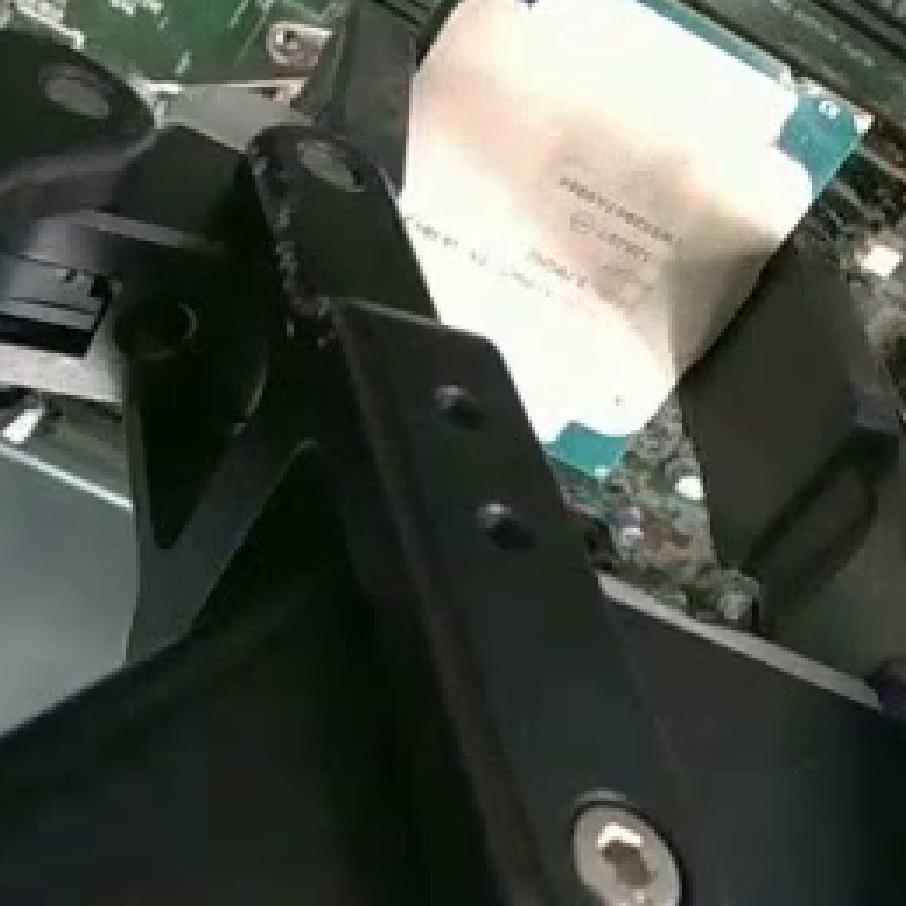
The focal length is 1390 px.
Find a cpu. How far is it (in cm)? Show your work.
Pixel: (613, 250)
Edge pixels: (411, 107), (741, 305)
Size in pixels = sqrt((741 - 411)^2 + (305 - 107)^2) = 385 px
True size ≈ 4.1 cm
Depth = focal length * true size / size in pixels = 1390 * 4.1 / 385 = 14.8 cm
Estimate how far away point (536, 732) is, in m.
0.066
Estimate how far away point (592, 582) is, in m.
0.078
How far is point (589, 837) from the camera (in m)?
0.062
